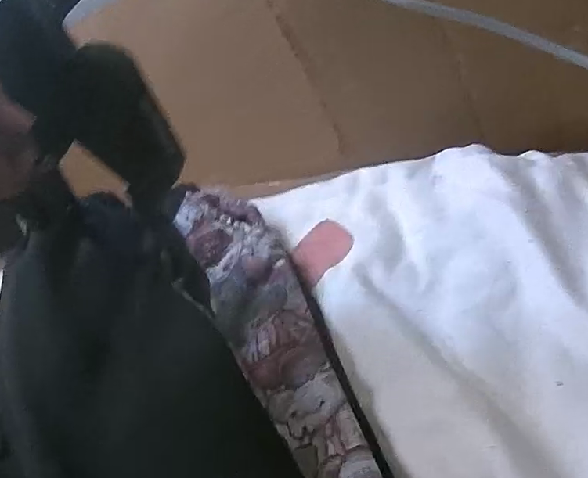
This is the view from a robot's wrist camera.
In terms of depth, which comes first from the camera: the point at 409,100 or the point at 6,131? Answer: point at 6,131
In terms of depth, which comes first from the camera: the point at 404,66 or the point at 45,145? Answer: point at 45,145
In terms of depth, which comes first from the camera: the point at 317,209 or the point at 559,361? Answer: point at 559,361
